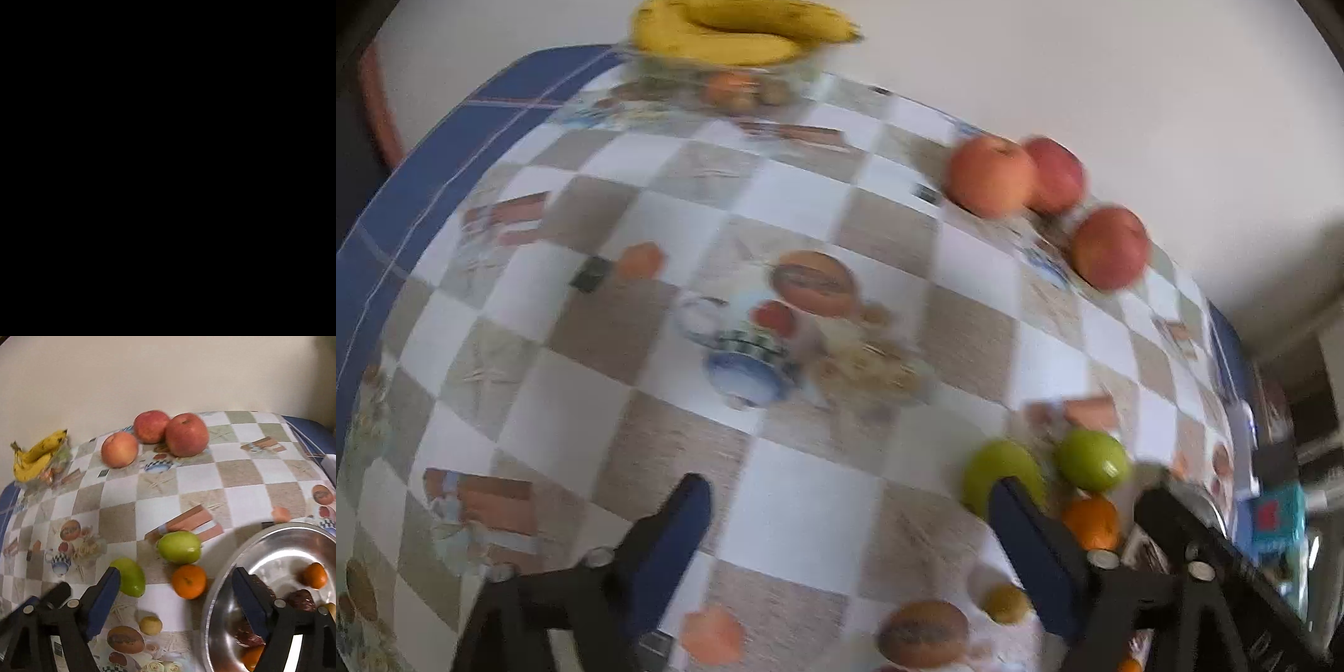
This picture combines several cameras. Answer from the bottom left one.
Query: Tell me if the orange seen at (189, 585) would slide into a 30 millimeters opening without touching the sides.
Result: No.
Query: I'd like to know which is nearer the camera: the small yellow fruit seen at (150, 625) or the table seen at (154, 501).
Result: The small yellow fruit.
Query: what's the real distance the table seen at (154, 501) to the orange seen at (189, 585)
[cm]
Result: Approximately 13.8 centimeters.
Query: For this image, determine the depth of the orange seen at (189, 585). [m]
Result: Approximately 0.169 meters.
